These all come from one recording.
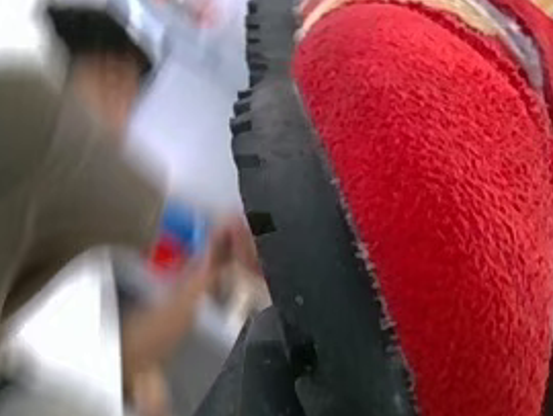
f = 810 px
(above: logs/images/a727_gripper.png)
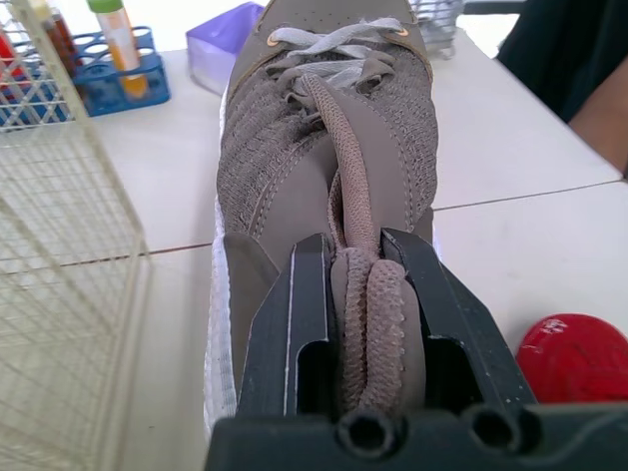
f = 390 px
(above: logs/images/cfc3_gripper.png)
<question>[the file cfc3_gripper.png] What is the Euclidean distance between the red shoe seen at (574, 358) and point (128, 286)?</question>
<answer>Around 30.3 cm</answer>
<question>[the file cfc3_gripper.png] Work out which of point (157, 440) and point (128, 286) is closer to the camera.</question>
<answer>Point (157, 440)</answer>
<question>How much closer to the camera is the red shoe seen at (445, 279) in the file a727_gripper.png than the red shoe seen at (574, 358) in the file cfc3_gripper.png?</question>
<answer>16.4 cm</answer>
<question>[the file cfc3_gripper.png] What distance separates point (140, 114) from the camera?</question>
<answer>Around 46.0 cm</answer>
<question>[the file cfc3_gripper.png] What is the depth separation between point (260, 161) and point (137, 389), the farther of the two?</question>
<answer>Around 12.0 cm</answer>
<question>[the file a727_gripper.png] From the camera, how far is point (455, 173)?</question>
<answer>Around 6.6 cm</answer>
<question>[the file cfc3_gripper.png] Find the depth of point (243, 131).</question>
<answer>Around 14.5 cm</answer>
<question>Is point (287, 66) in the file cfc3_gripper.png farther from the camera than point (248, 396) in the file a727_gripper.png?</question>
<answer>Yes</answer>
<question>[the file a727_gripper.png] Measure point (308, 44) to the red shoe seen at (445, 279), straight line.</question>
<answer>Around 3.5 cm</answer>
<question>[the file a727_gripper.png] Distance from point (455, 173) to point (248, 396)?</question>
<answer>Around 2.6 cm</answer>
